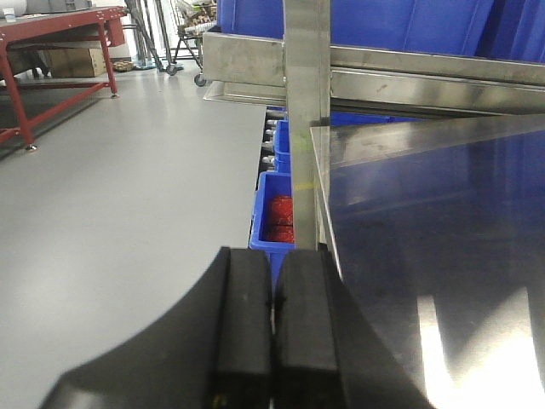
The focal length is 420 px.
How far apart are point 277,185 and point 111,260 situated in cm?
82.5

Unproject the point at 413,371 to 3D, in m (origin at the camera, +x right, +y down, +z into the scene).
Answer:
(0.087, 0.108, 0.246)

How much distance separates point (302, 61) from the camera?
1.948ft

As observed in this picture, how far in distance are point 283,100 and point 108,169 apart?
74.82 inches

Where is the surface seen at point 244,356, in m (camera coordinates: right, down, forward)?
(-0.003, 0.031, 0.077)

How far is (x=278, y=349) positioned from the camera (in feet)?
0.264

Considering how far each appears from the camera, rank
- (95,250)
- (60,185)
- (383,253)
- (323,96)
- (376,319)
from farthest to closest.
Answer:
(60,185)
(95,250)
(323,96)
(383,253)
(376,319)

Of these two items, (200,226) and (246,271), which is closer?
(246,271)

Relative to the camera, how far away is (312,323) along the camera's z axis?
84 millimetres

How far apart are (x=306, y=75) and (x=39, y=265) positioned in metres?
1.405

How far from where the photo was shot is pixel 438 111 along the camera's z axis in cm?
64.2

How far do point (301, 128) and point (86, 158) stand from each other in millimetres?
2165

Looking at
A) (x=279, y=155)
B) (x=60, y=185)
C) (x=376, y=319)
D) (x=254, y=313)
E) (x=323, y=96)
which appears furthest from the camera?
(x=60, y=185)

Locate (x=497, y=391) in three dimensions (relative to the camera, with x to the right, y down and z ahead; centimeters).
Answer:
(12.2, 10.7, 22.0)

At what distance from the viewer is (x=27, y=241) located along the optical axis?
173.0 cm

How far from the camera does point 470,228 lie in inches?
14.54

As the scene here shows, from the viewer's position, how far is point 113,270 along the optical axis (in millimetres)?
1535

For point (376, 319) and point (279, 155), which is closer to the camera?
point (376, 319)

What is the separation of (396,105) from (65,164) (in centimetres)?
223.7

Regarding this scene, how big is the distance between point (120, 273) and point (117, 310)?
19.5cm

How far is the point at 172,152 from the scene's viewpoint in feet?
8.282

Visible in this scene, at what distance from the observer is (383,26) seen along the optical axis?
696 millimetres

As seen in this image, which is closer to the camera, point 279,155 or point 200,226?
point 279,155
